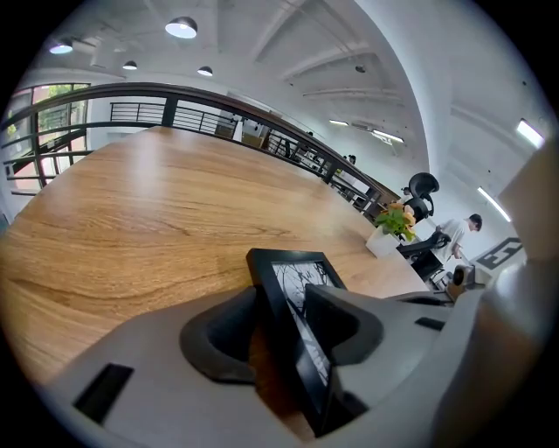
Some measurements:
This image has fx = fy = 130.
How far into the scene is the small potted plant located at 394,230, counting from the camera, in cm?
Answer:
Depth: 24.4 cm.
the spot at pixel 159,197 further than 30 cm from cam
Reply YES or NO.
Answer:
NO
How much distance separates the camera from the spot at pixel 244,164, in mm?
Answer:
Depth: 382 mm.
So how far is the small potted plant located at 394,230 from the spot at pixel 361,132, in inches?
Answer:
241.9 in or so.
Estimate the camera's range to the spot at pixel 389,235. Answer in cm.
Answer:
Approximately 25.0 cm.
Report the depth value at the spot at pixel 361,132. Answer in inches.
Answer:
The depth is 164.3 in.
